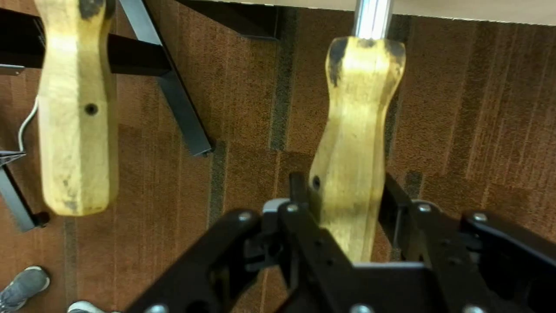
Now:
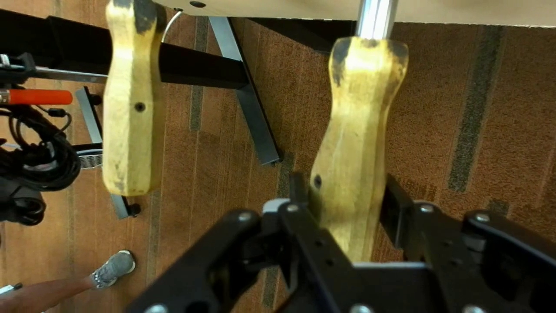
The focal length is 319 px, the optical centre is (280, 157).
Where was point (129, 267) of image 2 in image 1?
[42, 284]
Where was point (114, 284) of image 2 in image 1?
[23, 307]
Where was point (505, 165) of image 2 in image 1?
[418, 140]
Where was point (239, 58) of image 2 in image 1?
[158, 42]
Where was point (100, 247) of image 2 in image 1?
[0, 266]
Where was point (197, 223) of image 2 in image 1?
[123, 224]
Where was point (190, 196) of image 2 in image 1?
hidden
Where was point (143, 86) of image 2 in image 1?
[94, 84]
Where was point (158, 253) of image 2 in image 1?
[78, 263]
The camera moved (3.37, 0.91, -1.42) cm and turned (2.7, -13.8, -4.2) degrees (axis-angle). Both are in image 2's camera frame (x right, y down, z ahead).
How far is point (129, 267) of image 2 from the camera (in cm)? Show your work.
In image 1: (42, 284)
Lens distortion: small
Corrected for the turn = (42, 284) rotated by (-2.7, 13.8, 4.2) degrees = (135, 270)
Shift in x = 135 - 129 = 6 px, too small to triangulate
Depth ≈ 155.1 cm
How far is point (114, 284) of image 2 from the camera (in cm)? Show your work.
In image 1: (23, 307)
Lens distortion: small
Corrected for the turn = (23, 307) rotated by (-2.7, 13.8, 4.2) degrees = (118, 288)
Shift in x = 118 - 114 = 4 px, too small to triangulate
Depth ≈ 164.5 cm
